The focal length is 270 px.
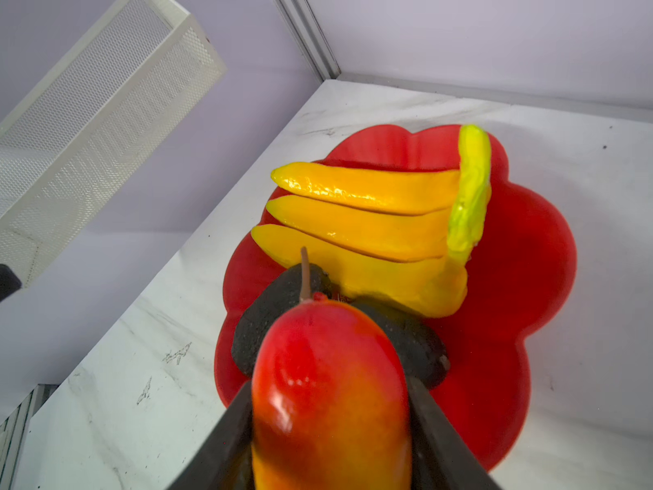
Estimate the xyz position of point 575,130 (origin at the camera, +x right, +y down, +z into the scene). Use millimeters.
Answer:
(190, -82, 204)

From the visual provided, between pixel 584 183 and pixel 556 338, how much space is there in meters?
0.10

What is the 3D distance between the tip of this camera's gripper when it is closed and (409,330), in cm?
8.3

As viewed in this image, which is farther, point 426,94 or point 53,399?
point 53,399

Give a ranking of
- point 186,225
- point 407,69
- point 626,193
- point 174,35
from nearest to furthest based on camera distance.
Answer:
point 626,193, point 174,35, point 407,69, point 186,225

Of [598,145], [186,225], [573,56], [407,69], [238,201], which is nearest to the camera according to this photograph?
[598,145]

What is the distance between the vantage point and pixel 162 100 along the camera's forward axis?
0.28 meters

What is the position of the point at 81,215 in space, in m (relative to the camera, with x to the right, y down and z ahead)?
(-0.261, -0.029, 0.296)

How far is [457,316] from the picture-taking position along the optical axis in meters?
0.17

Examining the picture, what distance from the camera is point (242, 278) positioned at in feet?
0.87

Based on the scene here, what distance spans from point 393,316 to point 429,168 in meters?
0.12

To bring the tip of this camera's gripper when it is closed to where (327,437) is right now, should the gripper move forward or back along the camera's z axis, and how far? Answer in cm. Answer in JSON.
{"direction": "back", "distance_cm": 2.9}

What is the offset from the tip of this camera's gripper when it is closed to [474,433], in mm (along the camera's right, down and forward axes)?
(66, 31, 29)

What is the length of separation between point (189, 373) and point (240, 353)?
14.8 cm

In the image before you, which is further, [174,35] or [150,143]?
[150,143]

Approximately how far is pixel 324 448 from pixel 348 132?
13.67 inches

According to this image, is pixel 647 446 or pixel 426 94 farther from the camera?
pixel 426 94

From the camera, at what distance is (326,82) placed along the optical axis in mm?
455

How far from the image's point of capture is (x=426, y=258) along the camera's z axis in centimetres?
17.3

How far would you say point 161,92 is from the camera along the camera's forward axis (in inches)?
10.66

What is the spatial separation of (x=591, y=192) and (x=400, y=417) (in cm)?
20.6

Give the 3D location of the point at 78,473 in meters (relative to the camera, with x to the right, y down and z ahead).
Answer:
(-0.284, 0.245, 0.325)

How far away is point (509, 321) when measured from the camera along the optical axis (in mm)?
136

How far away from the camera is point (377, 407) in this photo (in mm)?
71

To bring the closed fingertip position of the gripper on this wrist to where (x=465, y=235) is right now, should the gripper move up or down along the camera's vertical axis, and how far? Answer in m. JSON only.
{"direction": "up", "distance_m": 0.051}

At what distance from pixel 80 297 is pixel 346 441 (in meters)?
0.57

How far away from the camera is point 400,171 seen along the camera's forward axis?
24.0 cm
